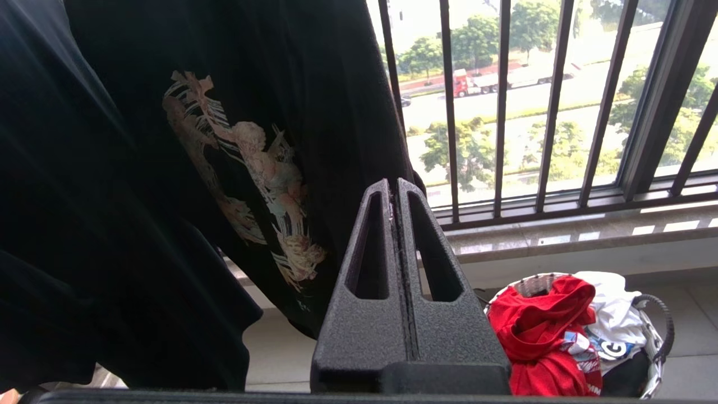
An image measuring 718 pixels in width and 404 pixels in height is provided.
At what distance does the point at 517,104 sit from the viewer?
93.8 centimetres

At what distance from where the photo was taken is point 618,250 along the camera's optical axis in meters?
1.099

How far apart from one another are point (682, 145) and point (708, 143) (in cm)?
7.1

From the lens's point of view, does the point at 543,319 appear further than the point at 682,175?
No

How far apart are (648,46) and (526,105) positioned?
0.933 ft

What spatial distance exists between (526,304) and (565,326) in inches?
3.54

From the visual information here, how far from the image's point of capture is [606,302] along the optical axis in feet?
2.770

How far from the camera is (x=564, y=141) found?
3.316 ft

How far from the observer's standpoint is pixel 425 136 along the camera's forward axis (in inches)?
39.68

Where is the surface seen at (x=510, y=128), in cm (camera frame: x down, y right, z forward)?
(-20.4, 41.8, 98.4)

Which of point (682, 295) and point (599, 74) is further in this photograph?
point (682, 295)

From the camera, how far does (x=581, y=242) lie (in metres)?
1.085

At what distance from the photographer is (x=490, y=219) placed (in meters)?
1.152

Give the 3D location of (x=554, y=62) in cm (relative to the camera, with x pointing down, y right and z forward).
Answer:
(-33.3, 46.9, 85.7)

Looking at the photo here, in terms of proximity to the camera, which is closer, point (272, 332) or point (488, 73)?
point (488, 73)

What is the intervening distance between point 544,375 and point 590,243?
52.2 centimetres

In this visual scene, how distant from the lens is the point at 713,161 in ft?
3.446
